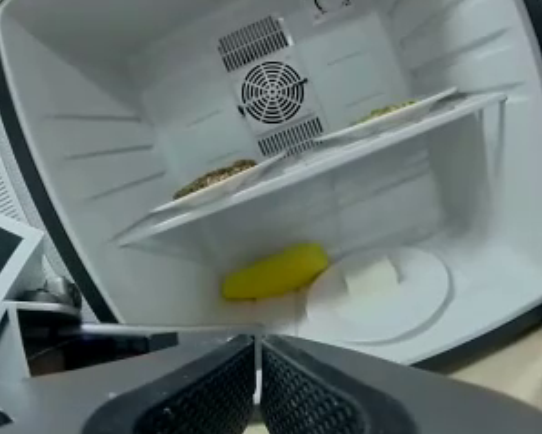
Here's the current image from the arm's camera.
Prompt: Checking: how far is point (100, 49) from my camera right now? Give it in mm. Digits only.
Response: 257

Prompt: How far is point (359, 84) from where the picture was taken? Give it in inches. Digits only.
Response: 12.7

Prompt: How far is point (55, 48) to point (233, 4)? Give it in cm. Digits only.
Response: 22.1

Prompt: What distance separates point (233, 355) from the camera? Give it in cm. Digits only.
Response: 9.1

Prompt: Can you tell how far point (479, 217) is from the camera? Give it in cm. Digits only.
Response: 26.9

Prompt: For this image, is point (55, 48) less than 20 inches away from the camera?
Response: yes

